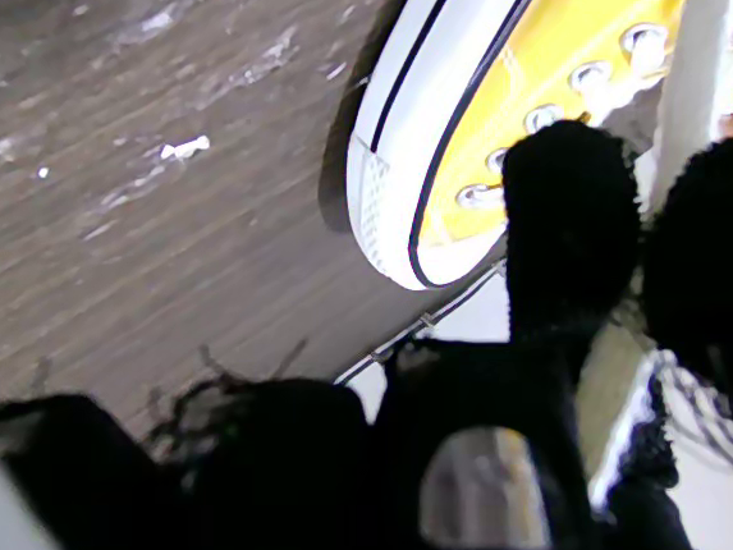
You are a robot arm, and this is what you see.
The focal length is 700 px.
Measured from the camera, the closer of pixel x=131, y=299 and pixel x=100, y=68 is pixel x=100, y=68.
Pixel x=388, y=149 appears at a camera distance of 223 mm.
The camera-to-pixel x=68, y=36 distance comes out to 142 mm.
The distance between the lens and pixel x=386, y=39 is 219 mm.
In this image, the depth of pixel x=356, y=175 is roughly 244 mm.
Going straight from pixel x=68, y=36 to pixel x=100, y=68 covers 12 mm.
